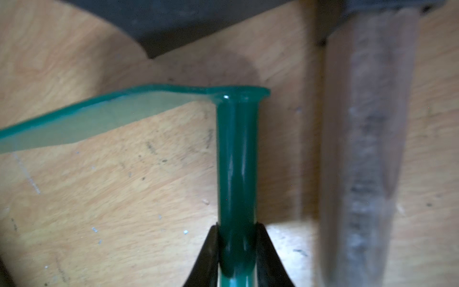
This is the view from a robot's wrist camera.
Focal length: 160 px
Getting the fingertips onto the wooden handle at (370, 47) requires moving 1.8 inches to the right, 3.6 inches up and 0.0 inches back.
